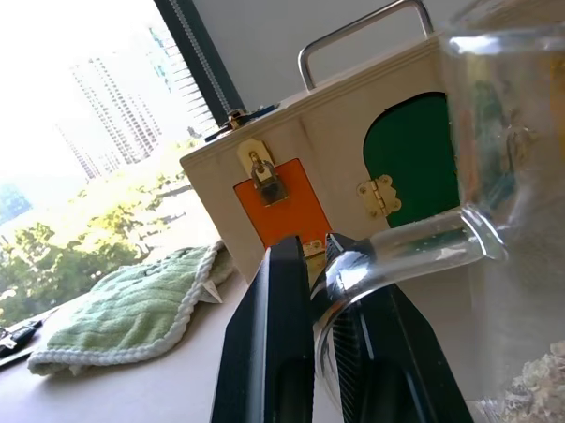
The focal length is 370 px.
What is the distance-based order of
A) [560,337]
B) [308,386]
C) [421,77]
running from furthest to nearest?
[421,77]
[560,337]
[308,386]

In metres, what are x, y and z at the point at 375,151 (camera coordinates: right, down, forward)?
(0.058, -0.038, 0.235)

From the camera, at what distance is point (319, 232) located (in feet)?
0.829

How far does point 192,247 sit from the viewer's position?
0.371 meters

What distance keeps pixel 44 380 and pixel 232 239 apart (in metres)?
0.236

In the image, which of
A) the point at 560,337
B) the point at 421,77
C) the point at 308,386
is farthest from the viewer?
the point at 421,77

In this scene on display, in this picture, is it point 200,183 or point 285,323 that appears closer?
point 285,323

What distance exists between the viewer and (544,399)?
111 mm

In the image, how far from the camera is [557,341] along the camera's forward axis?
0.394 feet

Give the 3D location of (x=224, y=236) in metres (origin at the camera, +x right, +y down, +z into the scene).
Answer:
(-0.040, 0.017, 0.253)

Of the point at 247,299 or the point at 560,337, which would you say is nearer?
the point at 247,299

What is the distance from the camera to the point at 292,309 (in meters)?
0.065

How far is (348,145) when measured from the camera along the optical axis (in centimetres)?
23.4

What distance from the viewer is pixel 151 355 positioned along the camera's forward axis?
0.278 meters

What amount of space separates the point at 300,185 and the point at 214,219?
62mm

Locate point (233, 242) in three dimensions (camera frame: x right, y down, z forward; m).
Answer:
(-0.033, 0.022, 0.255)

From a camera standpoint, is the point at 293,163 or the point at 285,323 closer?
the point at 285,323

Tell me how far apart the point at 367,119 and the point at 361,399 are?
19.1cm

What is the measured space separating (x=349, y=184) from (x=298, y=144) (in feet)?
0.140

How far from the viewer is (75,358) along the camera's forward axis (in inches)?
11.28

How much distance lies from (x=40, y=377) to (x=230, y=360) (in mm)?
369

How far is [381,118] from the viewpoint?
0.226 m

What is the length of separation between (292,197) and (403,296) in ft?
0.580
